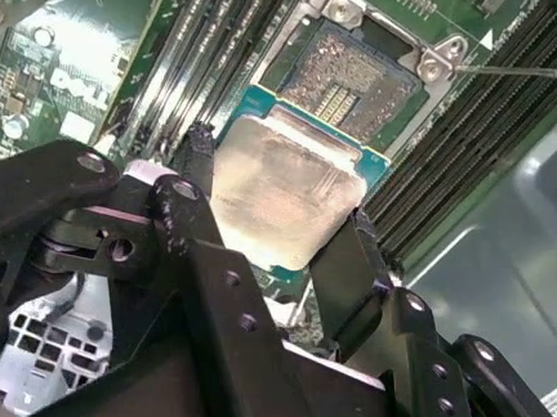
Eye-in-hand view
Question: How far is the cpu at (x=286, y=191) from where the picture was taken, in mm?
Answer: Maybe 143 mm.

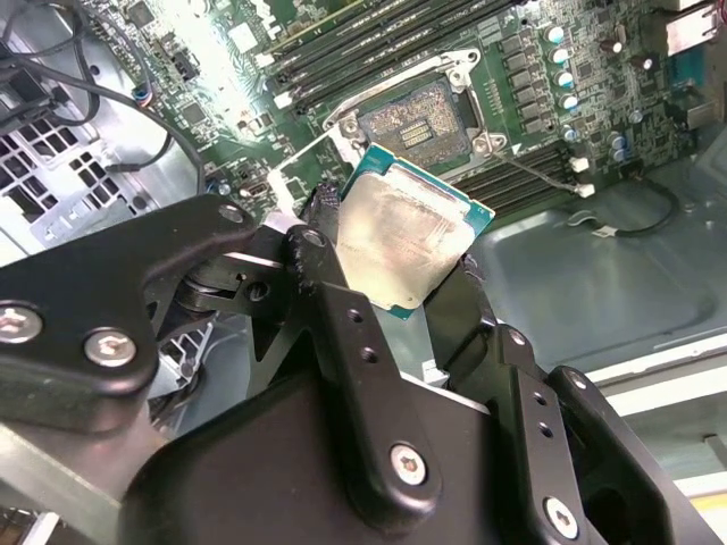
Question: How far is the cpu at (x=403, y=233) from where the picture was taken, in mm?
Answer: Maybe 141 mm.

